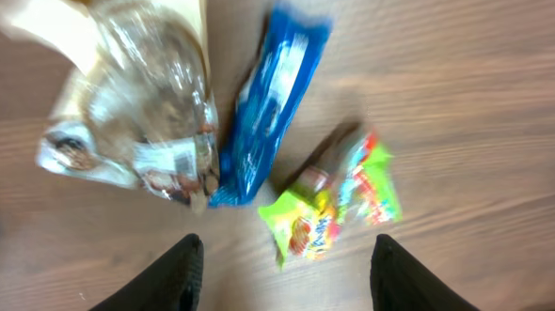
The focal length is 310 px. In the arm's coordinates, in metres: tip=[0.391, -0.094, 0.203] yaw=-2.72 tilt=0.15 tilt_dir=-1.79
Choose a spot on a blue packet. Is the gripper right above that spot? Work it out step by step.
Blue packet: at (270, 96)
Spot straight below the gripper: (264, 117)
Offset right in the picture ≈ 0.005 m
Offset up in the picture ≈ 0.018 m
Picture right, in the arm's axes = (cos(yaw), sin(yaw)) = (cos(-2.72), sin(-2.72)) = (-0.912, -0.409)
Picture up, in the arm's axes = (-sin(yaw), cos(yaw)) = (0.409, -0.912)
Move = offset right · picture right + offset up · picture up = 0.005 · (-0.912, -0.409) + 0.018 · (0.409, -0.912) = (0.003, -0.018) m
Goal = tip + move = (0.391, -0.094) + (0.003, -0.018) = (0.394, -0.112) m
Length of the move = √(0.003² + (-0.018)²) = 0.018 m
Lined up (within 0.02 m)? 0.018 < 0.02, so yes
